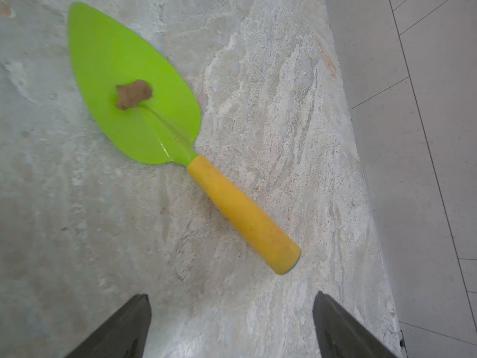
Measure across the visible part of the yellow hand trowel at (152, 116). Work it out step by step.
True span ≈ 20.1 cm
Opposite edges: (68, 16), (284, 272)
Span in pixels = √((284 − 68)² + (272 − 16)²) = 335 px
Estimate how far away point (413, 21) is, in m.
0.28
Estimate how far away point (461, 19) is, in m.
0.24
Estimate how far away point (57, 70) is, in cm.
12.5
